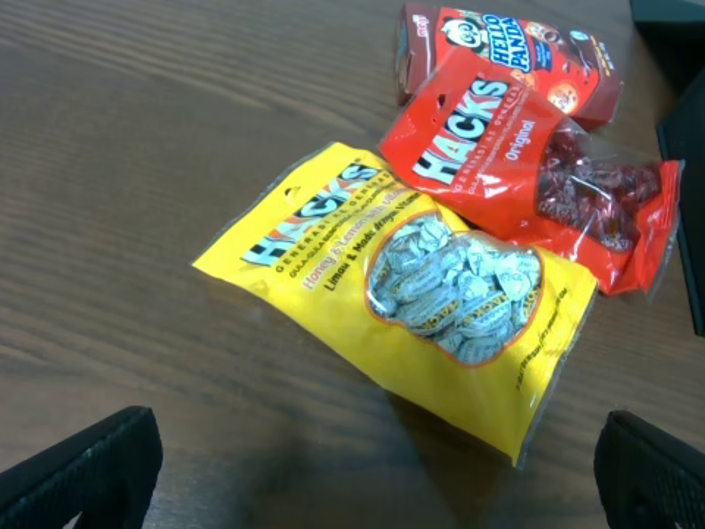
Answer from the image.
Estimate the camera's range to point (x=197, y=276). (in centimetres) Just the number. 22.6
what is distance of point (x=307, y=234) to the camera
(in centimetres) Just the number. 21.7
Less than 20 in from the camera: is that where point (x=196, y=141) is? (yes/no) yes
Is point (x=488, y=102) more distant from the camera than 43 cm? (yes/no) no
